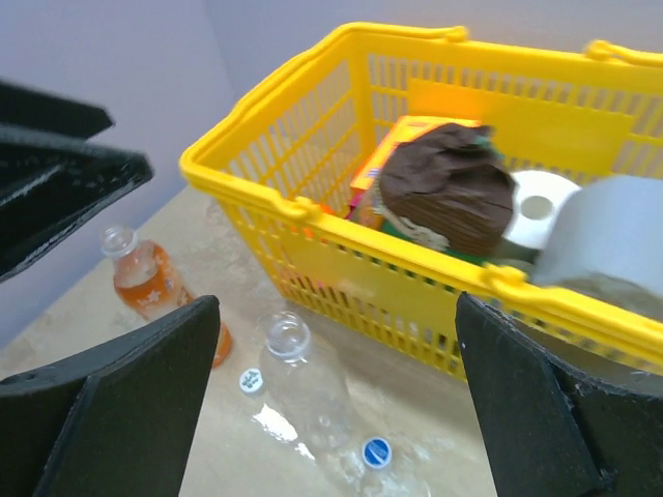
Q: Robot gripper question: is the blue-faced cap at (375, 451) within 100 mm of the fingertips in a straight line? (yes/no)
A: no
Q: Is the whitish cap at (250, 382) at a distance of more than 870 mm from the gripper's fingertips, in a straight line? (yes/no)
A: no
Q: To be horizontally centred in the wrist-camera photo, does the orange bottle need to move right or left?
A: right
